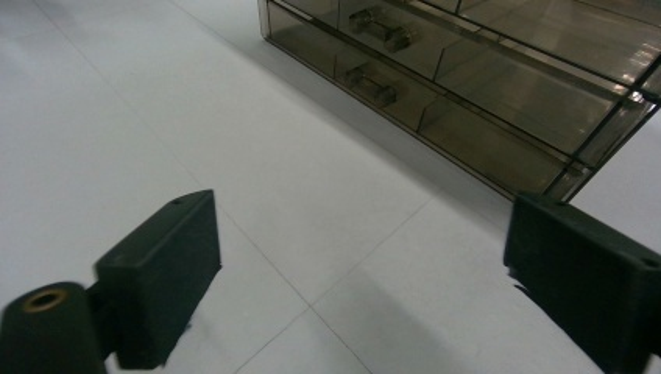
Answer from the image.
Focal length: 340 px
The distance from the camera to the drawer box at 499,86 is 5.8 inches.
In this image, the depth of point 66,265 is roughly 5.6 inches.
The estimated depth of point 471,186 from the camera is 7.0 inches.
